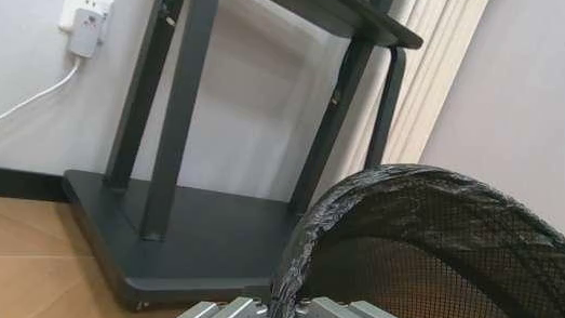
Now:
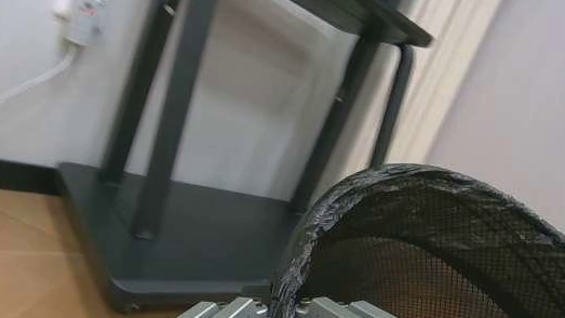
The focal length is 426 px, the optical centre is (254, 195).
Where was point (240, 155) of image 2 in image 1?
[240, 158]
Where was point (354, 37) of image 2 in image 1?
[347, 41]
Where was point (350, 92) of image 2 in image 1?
[345, 94]
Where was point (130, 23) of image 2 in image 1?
[131, 34]
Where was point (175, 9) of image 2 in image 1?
[176, 20]
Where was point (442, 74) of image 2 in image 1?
[434, 74]
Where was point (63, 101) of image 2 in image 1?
[69, 111]
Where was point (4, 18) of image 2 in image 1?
[12, 34]
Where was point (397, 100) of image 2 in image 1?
[390, 100]
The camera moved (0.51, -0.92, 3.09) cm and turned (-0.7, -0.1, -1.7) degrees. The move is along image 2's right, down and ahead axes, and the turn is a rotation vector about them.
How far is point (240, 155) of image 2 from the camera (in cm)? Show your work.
Same point in image 1: (240, 158)
Lens distortion: small
Without the rotation = (240, 158) rotated by (0.7, 0.1, 1.7) degrees = (242, 152)
Disparity in y = 152 - 155 = -3 px, too small to triangulate
Depth ≈ 113.7 cm
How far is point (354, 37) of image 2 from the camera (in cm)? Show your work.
Same point in image 1: (347, 41)
Lens distortion: small
Without the rotation = (347, 41) rotated by (0.7, 0.1, 1.7) degrees = (353, 38)
Disparity in x = 353 - 354 = -1 px, too small to triangulate
Depth ≈ 117.6 cm
